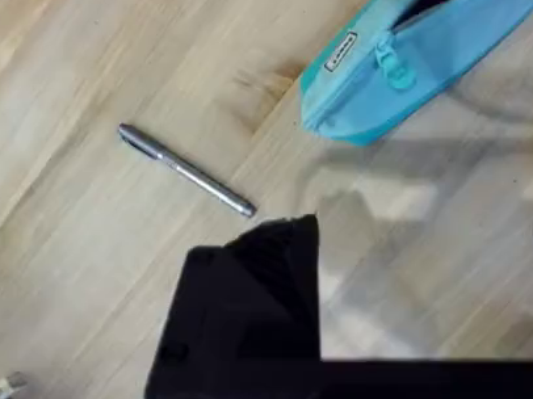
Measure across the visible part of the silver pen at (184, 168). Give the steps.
Physical size: about 14.3 cm
Opposite edges: (118, 127), (255, 212)
Apparent size = sqrt((255 - 118)^2 + (212 - 127)^2) = 161 px
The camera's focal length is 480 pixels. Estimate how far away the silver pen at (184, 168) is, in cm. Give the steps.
Distance = focal length * physical size / apparent size = 480 * 14.3 / 161 = 42.6 cm
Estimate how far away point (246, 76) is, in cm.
40.5
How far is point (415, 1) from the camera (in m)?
0.284
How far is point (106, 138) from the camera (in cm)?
42.9
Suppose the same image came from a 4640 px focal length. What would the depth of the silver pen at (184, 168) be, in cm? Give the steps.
Distance = focal length * physical size / apparent size = 4640 * 14.3 / 161 = 412.1 cm
